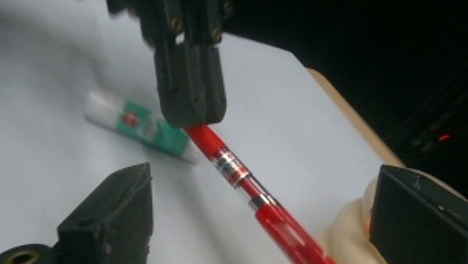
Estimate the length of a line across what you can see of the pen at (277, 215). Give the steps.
Real span ≈ 1.3 cm
Opposite edges: (263, 228), (285, 208)
Apparent span = √((285 - 263)² + (228 - 208)²) = 30 px
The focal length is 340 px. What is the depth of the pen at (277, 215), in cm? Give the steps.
Depth = focal length × real span / apparent span = 340 × 1.3 / 30 = 14.7 cm
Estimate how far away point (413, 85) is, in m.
1.37
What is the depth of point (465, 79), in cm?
129.4
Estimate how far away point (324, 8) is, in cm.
137.1
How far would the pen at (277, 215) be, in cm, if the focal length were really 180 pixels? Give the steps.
Depth = focal length × real span / apparent span = 180 × 1.3 / 30 = 7.8 cm
